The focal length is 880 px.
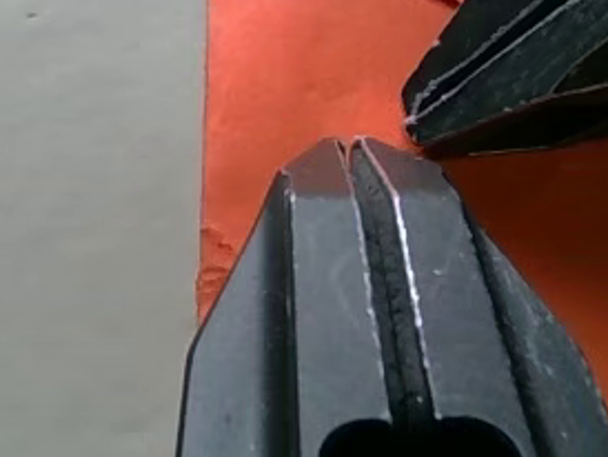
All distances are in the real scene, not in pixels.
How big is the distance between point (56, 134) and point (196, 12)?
1.01 inches

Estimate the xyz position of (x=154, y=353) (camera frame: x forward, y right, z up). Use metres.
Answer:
(0.094, -0.016, -0.013)

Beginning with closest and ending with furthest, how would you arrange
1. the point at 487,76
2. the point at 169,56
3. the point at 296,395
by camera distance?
the point at 296,395 < the point at 487,76 < the point at 169,56

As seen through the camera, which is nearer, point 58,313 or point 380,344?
point 380,344

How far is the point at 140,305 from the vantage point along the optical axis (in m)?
0.097

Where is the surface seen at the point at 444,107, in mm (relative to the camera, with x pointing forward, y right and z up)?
(96, 15, 13)

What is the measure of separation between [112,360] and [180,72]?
0.126 feet

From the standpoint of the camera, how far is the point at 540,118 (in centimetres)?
9.4

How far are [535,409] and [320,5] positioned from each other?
69mm

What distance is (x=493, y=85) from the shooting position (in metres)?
0.092

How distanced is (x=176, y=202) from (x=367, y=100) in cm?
2.8

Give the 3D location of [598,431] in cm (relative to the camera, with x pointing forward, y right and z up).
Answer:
(6.4, 2.0, -1.4)

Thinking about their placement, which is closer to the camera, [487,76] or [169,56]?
[487,76]

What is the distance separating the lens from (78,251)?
0.100m

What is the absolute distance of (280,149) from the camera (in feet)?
0.349

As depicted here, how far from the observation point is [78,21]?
4.55 inches

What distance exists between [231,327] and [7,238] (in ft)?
0.148

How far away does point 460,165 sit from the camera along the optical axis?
10.4 centimetres

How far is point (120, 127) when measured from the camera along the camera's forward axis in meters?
0.108

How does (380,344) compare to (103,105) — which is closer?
(380,344)

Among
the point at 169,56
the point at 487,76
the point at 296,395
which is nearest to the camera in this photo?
the point at 296,395

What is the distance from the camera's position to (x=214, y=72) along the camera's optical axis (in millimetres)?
111
